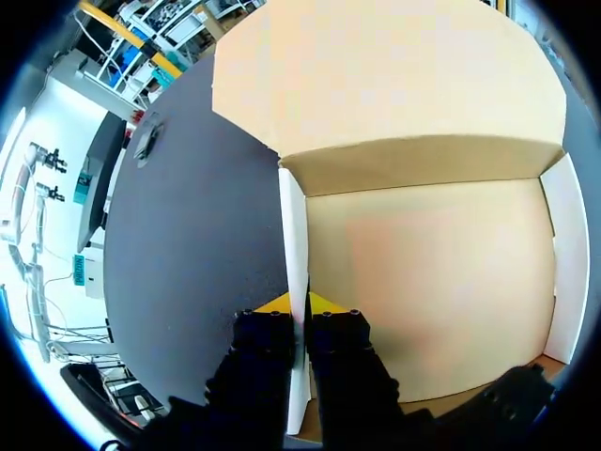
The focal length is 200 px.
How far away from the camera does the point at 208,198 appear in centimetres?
15.5

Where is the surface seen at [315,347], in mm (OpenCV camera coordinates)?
(5, 45, 60)

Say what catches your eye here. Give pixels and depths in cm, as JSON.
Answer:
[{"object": "thin white side wall", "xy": [293, 236], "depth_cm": 8.4}, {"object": "box floor", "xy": [423, 282], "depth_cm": 8.4}]

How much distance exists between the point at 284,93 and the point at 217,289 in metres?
0.13

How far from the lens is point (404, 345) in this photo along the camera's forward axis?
0.258 feet

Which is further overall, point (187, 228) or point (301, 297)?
point (187, 228)

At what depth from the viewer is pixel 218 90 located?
8.6cm

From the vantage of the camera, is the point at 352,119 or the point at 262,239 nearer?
the point at 352,119

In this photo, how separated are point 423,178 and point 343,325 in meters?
0.08

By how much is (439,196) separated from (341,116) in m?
0.07

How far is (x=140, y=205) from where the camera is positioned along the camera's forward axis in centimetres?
21.8

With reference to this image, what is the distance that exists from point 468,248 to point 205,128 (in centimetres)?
25.8

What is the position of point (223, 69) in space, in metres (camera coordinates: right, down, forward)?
(-0.045, -0.087, 0.084)

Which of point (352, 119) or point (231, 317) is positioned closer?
point (352, 119)

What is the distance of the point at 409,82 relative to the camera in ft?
0.20

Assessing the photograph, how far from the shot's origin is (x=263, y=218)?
0.13m

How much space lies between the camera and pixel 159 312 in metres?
0.15

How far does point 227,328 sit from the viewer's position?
0.397 feet
